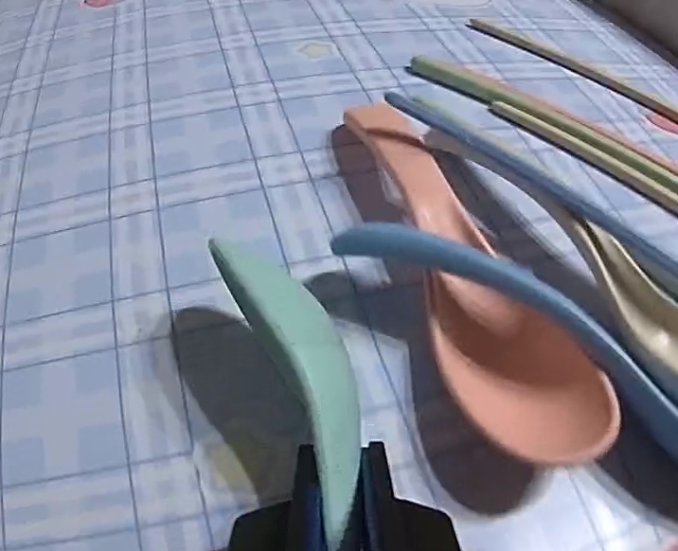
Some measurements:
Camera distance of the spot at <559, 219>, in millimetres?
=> About 163 millimetres
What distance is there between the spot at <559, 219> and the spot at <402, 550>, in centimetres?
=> About 11 centimetres
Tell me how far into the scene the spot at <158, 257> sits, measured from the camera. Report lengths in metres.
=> About 0.17 metres
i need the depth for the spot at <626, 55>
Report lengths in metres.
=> About 0.28 metres
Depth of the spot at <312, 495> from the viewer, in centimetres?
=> About 10 centimetres
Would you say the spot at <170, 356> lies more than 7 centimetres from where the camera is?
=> Yes
